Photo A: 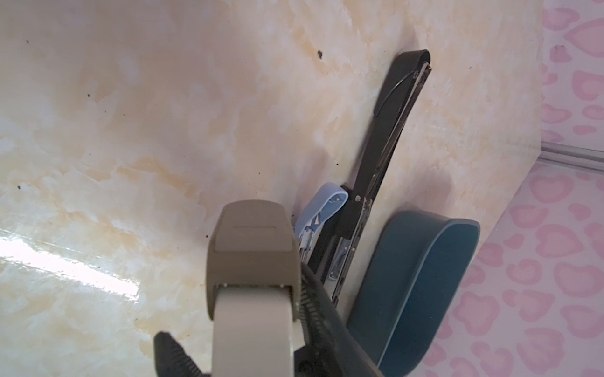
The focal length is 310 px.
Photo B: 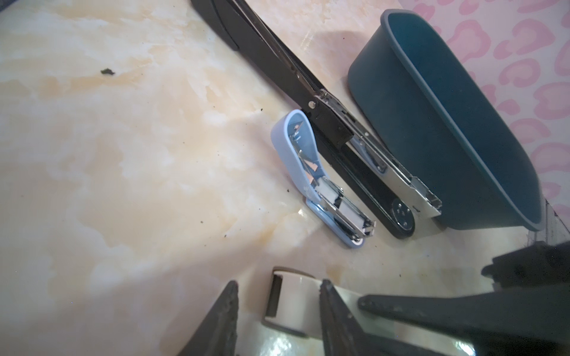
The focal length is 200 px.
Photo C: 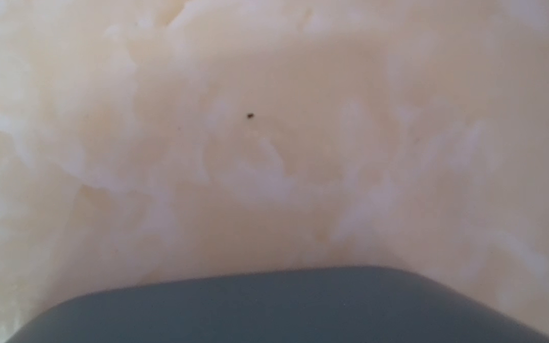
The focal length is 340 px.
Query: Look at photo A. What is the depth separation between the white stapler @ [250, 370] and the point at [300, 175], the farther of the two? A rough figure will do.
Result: ~22 cm.
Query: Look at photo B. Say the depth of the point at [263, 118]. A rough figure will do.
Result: ~17 cm.
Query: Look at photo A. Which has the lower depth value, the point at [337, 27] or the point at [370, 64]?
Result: The point at [337, 27].
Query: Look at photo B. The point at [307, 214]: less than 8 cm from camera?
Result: No.
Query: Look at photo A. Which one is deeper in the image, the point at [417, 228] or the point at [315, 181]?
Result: The point at [417, 228].
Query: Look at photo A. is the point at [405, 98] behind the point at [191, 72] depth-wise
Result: Yes.
